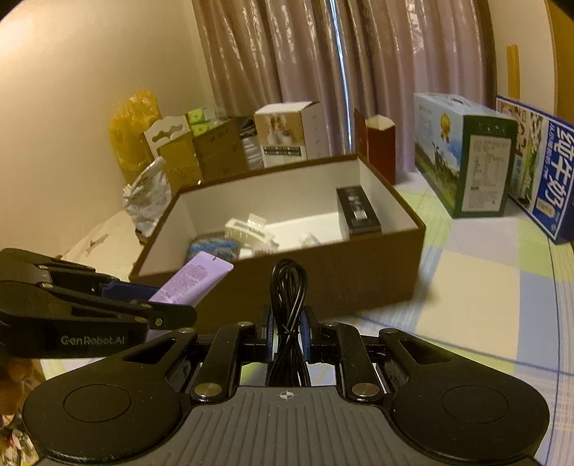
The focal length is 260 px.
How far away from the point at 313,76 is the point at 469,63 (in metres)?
0.894

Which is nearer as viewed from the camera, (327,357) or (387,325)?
(327,357)

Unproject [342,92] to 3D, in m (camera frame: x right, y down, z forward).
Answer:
(0.305, -0.852, 1.275)

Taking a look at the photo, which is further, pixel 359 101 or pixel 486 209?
pixel 359 101

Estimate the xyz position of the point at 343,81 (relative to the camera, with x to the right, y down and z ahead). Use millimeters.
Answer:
(305, -901, 1234)

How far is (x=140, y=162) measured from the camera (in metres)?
1.374

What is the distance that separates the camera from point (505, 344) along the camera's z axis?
0.761ft

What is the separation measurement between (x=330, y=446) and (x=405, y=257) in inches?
10.61

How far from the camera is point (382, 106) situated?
123.3cm

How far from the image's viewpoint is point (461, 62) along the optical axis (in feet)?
2.820

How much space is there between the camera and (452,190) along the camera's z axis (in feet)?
1.391

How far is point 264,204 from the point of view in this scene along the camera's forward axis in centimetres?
49.6

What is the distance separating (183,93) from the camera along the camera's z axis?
1611 millimetres

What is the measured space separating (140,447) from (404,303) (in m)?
0.346

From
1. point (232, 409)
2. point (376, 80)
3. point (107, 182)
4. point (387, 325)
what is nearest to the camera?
point (232, 409)

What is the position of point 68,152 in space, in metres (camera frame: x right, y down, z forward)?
(-1.260, -0.554, 1.093)

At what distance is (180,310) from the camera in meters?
0.171

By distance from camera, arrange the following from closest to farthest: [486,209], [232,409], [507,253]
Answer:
[232,409]
[507,253]
[486,209]

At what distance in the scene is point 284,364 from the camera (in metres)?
0.115

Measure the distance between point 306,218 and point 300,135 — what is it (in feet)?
0.705

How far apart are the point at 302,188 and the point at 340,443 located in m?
0.465

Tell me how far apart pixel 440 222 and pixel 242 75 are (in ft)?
5.607

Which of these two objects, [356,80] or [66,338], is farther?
[356,80]
